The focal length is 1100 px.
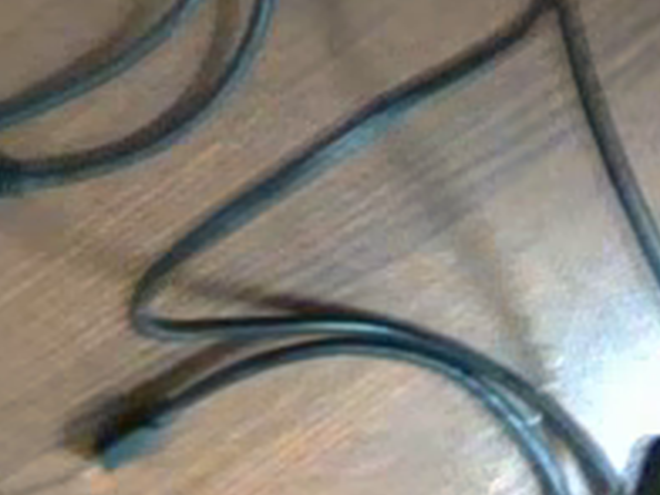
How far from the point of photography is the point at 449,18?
0.35 metres

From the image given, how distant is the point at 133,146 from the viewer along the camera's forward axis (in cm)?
34.2

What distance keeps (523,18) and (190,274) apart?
134 mm

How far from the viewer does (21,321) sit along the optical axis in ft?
1.12

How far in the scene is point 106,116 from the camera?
13.39 inches

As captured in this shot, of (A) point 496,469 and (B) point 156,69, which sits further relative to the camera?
(A) point 496,469

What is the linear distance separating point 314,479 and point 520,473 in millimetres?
65

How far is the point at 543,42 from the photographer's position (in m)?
0.36

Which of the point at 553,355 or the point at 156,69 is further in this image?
the point at 553,355

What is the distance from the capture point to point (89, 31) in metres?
0.34

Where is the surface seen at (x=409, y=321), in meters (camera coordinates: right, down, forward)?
(0.024, 0.022, 0.360)

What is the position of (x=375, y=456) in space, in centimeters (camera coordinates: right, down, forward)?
(1.3, 6.5, 36.3)

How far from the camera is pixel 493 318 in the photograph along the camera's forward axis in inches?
14.34

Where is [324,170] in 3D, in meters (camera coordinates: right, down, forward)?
(-0.002, -0.025, 0.352)

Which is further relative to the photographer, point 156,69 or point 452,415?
point 452,415

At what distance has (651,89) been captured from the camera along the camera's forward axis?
14.39 inches

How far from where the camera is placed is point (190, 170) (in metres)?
0.34

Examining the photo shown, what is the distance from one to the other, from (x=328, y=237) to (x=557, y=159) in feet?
0.25

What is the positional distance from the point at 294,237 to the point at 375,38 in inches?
2.69

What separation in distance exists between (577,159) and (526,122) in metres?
0.02

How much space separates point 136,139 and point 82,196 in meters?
0.03
